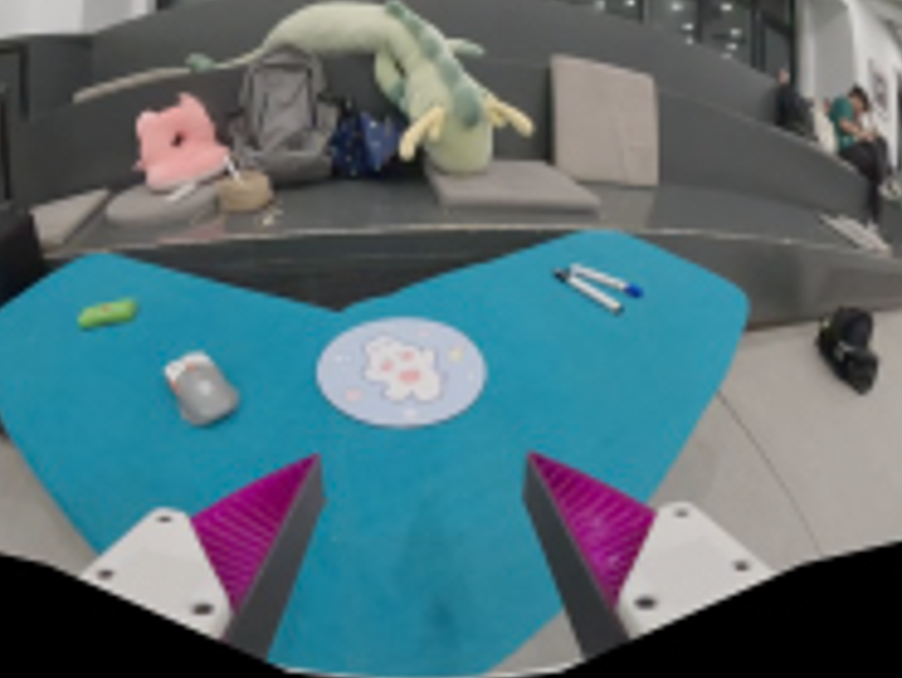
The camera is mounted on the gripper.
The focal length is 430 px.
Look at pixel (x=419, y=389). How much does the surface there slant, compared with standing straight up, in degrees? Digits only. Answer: 90
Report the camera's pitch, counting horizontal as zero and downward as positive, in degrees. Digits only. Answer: 35
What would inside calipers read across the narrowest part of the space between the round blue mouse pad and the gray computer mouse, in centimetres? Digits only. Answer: 9.8
